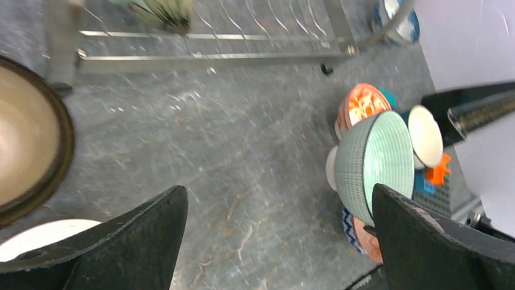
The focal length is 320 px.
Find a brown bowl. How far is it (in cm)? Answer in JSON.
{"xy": [18, 130], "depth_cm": 24.1}
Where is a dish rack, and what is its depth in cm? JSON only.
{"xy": [269, 21], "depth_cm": 48.1}
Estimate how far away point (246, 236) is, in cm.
37.9
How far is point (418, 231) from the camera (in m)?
0.096
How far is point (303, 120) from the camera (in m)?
0.478
